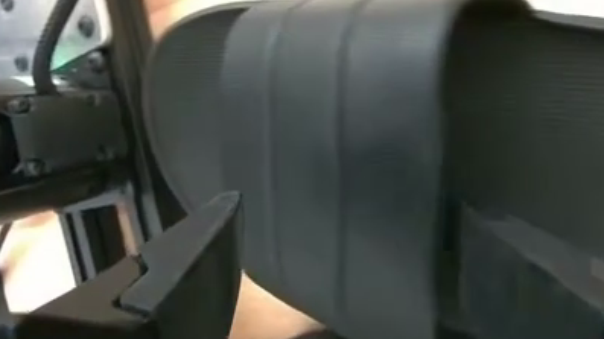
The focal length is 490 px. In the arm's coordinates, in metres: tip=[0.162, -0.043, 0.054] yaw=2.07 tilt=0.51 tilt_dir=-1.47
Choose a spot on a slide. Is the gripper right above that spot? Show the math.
Slide: at (388, 154)
Spot straight below the gripper: (357, 205)
Offset right in the image ≈ 0.008 m
Offset up in the image ≈ 0.014 m
Image right, in the arm's axes = (cos(yaw), sin(yaw)) = (cos(2.07), sin(2.07)) = (-0.479, 0.878)
Image up, in the arm's axes = (-sin(yaw), cos(yaw)) = (-0.878, -0.479)
Move = offset right · image right + offset up · image up = 0.008 · (-0.479, 0.878) + 0.014 · (-0.878, -0.479) = (-0.016, 0.000) m
Target = tip + move = (0.162, -0.043) + (-0.016, 0.000) = (0.146, -0.043) m
Length of the move = √((-0.016)² + 0.000²) = 0.016 m
Lined up (within 0.02 m)? 0.016 < 0.02, so yes
